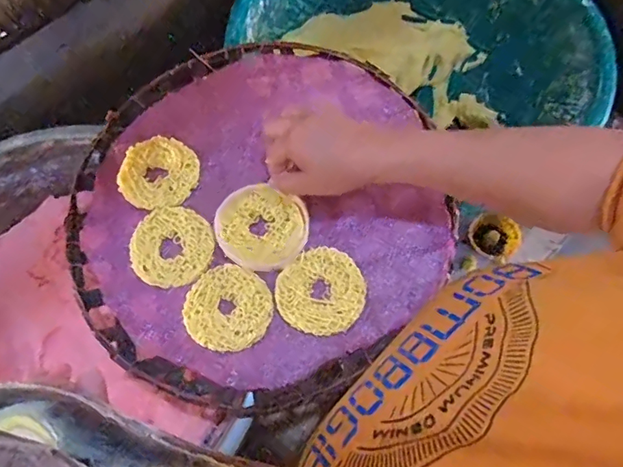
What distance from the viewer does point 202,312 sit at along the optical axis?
43.6 centimetres

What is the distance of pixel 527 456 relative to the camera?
0.23 meters

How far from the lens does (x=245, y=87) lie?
0.54 meters

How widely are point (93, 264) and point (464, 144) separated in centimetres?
35.7

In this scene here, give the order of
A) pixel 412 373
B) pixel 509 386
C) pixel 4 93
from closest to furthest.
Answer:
pixel 509 386 < pixel 412 373 < pixel 4 93

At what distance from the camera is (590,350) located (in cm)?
24.8

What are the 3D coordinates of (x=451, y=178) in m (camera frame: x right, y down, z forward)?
(0.114, -0.045, 0.406)

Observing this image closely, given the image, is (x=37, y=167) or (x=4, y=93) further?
(x=4, y=93)

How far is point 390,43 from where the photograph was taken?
767mm

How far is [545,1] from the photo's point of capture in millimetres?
642

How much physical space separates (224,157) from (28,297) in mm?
284

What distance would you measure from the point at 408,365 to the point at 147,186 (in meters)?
0.31

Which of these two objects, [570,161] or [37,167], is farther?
[37,167]

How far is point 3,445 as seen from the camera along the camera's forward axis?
0.18m

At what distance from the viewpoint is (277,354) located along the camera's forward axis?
0.43 metres

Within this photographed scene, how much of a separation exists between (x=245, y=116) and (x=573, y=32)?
1.361ft

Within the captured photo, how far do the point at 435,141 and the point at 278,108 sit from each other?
0.19 meters

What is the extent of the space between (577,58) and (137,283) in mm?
571

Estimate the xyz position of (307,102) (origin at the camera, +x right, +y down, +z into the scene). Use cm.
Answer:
(-0.5, -14.2, 52.5)

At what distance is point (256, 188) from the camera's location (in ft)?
1.56

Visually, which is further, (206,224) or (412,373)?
(206,224)

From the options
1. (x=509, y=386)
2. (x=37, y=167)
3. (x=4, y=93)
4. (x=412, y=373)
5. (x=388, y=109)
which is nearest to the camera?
(x=509, y=386)

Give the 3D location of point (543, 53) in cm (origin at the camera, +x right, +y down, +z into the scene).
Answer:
(29.9, -23.3, 65.4)
